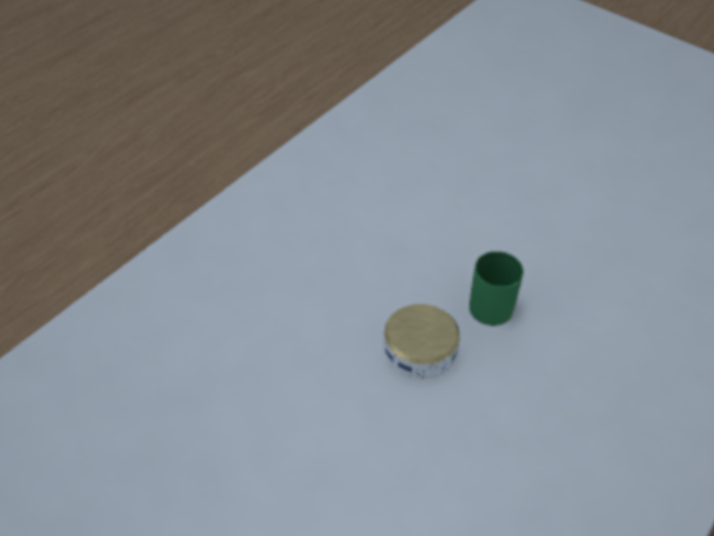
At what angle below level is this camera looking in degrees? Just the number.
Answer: 48
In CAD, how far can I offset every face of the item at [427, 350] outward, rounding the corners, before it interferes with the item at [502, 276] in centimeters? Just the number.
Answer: 3.7
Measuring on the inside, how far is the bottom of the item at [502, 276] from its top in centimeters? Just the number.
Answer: 6.8
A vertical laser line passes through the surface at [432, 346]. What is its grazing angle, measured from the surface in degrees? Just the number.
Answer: 90
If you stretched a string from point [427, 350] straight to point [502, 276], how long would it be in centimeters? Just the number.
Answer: 14.6
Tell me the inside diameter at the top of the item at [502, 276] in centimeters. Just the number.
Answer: 5.4
